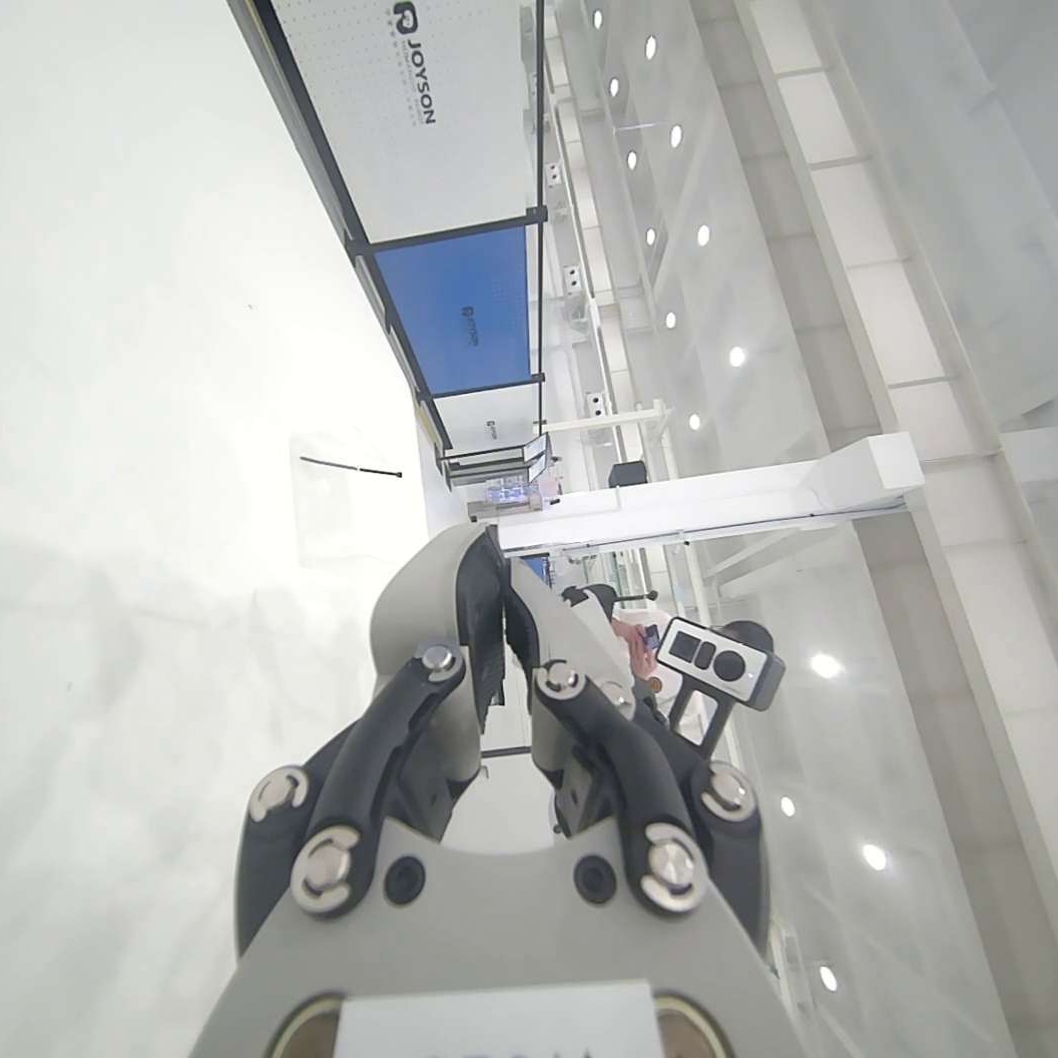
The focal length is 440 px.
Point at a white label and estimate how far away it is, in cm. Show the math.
Pixel: (568, 1019)
Opposite edges: (341, 1019), (654, 1019)
Apparent span = 654 - 341 = 313 px
True span: about 3.4 cm
Depth = focal length * true span / apparent span = 440 * 3.4 / 313 = 4.8 cm
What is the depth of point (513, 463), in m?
3.607
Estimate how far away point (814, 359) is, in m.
3.489
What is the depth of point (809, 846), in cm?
377.4
